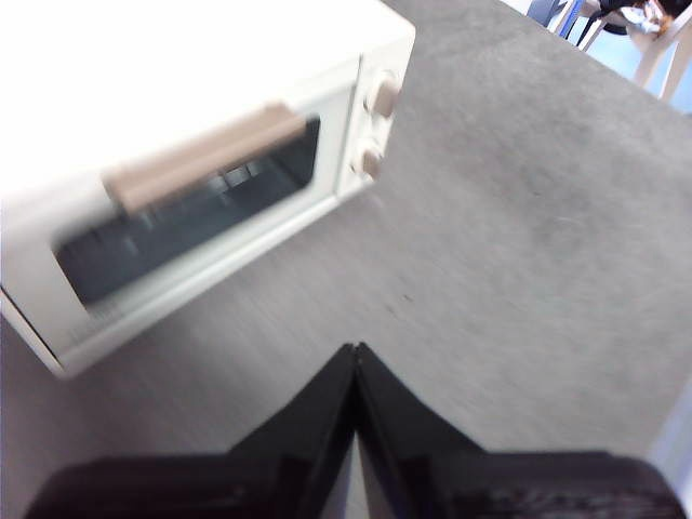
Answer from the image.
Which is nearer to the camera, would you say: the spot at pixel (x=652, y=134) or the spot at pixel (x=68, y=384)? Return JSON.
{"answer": "spot at pixel (x=68, y=384)"}

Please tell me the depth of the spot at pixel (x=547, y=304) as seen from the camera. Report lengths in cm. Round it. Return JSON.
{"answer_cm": 53}

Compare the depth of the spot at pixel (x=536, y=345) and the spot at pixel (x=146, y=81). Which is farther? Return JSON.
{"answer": "spot at pixel (x=536, y=345)"}

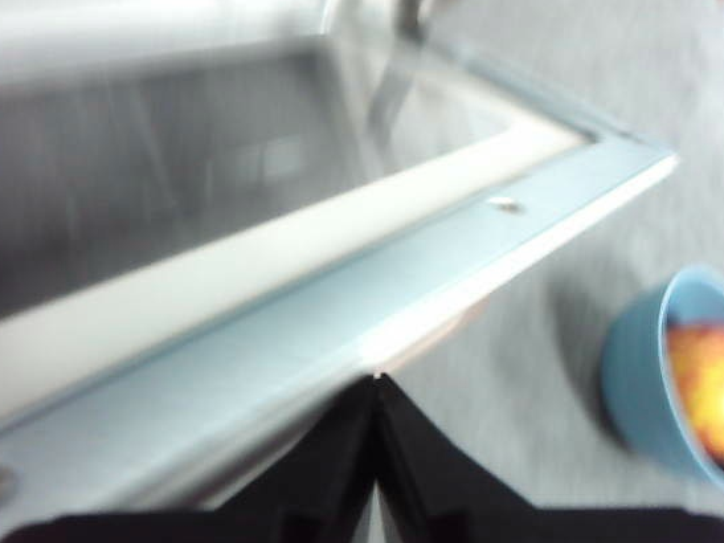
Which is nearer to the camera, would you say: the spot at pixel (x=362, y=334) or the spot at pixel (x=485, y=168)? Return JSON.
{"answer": "spot at pixel (x=362, y=334)"}

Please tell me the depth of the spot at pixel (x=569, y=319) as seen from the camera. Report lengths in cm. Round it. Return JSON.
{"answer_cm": 34}

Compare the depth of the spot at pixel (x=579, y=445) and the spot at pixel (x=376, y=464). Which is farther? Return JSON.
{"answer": "spot at pixel (x=579, y=445)"}

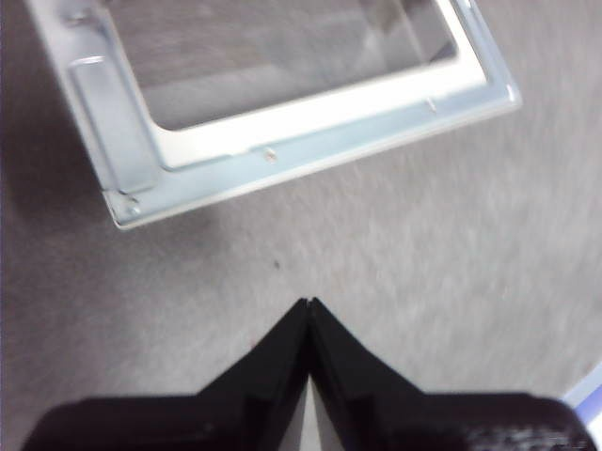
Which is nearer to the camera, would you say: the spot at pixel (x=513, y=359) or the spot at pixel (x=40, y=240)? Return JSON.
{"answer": "spot at pixel (x=40, y=240)"}

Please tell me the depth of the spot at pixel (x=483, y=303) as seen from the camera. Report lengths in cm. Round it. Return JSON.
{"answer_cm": 32}

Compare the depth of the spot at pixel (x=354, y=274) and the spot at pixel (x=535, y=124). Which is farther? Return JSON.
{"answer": "spot at pixel (x=535, y=124)"}

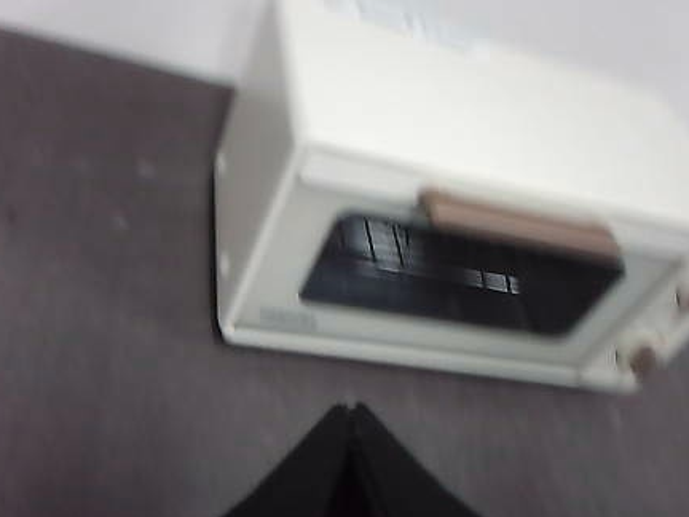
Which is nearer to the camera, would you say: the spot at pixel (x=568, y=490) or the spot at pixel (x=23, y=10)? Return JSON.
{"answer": "spot at pixel (x=568, y=490)"}

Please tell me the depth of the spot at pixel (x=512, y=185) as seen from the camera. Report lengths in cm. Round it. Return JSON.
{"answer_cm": 42}

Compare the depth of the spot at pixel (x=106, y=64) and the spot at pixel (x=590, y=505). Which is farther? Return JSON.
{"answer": "spot at pixel (x=106, y=64)"}

